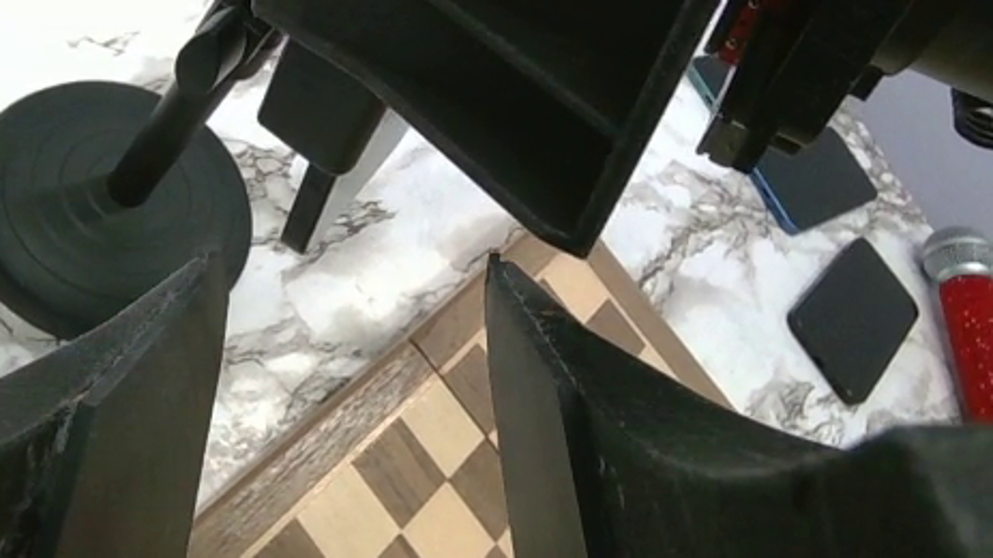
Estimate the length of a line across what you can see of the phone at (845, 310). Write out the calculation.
Real span ~ 7.3 cm
Opposite edges: (817, 282), (891, 356)
Span in pixels = sqrt((891 - 817)**2 + (356 - 282)**2) = 105 px
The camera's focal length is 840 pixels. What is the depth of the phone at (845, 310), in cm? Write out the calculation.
Distance from the camera = focal length * real span / span in pixels = 840 * 7.3 / 105 = 58.4 cm
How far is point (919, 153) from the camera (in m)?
0.748
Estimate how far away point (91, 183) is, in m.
0.322
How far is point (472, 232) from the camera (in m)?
0.438
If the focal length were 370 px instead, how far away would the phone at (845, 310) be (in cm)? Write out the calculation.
Distance from the camera = focal length * real span / span in pixels = 370 * 7.3 / 105 = 25.7 cm
